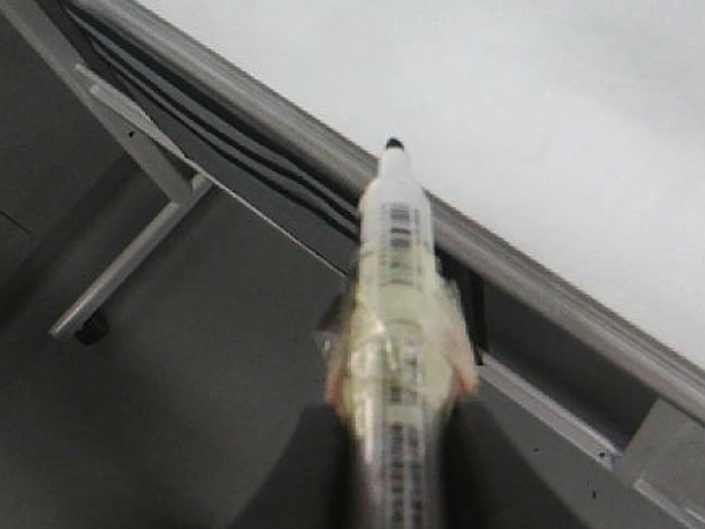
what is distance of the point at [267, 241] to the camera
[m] 1.286 meters
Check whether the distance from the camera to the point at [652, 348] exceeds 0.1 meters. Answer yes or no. Yes
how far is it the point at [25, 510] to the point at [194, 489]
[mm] 260 millimeters
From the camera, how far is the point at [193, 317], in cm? 126.7 centimeters
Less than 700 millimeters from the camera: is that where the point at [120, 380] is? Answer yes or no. No
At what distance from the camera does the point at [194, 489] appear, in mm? 1171 millimeters
